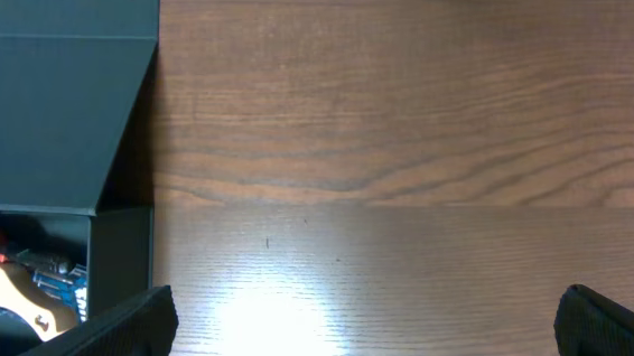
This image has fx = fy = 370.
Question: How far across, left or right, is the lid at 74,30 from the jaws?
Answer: Roughly 27.8 centimetres left.

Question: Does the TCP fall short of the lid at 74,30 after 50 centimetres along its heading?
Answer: No.

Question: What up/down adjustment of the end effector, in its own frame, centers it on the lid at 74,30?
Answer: Approximately 6.2 centimetres up.

